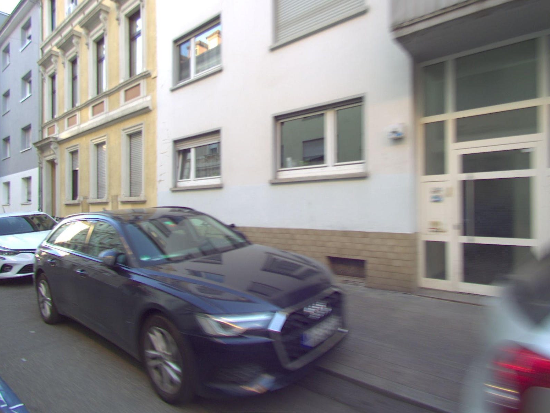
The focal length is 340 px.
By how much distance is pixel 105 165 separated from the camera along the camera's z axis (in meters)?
12.3

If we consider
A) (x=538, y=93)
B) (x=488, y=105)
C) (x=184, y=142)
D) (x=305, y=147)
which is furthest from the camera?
(x=305, y=147)

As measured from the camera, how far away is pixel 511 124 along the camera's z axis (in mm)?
4914

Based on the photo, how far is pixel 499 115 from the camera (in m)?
5.04

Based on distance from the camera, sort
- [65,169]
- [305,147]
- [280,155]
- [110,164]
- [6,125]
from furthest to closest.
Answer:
1. [6,125]
2. [65,169]
3. [110,164]
4. [305,147]
5. [280,155]

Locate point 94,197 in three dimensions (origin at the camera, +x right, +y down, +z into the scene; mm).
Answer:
(-6757, -334, 12551)

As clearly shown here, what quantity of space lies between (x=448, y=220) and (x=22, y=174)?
20.8 meters

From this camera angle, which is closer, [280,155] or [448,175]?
[448,175]

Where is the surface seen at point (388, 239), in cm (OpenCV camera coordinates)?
(180, 51, 551)

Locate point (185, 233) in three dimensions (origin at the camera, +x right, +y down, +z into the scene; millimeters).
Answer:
(-1283, 381, 4860)

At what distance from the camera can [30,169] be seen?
674 inches

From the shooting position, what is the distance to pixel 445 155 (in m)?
5.32

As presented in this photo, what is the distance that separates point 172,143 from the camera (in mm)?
9324

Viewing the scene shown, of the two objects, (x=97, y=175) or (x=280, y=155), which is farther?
(x=97, y=175)

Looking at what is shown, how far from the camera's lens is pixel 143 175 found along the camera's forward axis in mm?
10568

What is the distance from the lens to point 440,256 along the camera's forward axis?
17.6 feet

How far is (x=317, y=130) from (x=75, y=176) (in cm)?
1070

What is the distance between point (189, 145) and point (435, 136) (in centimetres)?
588

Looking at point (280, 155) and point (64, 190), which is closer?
point (280, 155)

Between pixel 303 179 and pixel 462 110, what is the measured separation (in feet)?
8.98

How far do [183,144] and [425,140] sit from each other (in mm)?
6148

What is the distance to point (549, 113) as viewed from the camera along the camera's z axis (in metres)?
4.57

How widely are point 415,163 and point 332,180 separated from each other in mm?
1410
